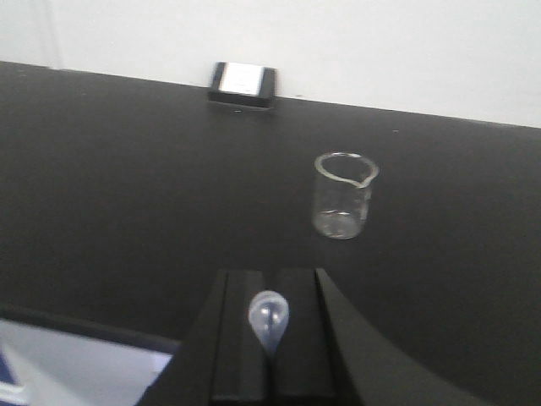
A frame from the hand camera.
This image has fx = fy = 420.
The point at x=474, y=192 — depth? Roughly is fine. The point at x=474, y=192 is at a depth of 68 cm.
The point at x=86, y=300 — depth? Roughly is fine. The point at x=86, y=300 is at a depth of 44 cm.
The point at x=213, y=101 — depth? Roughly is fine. The point at x=213, y=101 is at a depth of 95 cm.
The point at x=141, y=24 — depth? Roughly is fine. The point at x=141, y=24 is at a depth of 99 cm.
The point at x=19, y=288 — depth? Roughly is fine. The point at x=19, y=288 is at a depth of 46 cm.
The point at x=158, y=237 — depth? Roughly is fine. The point at x=158, y=237 is at a depth of 53 cm.
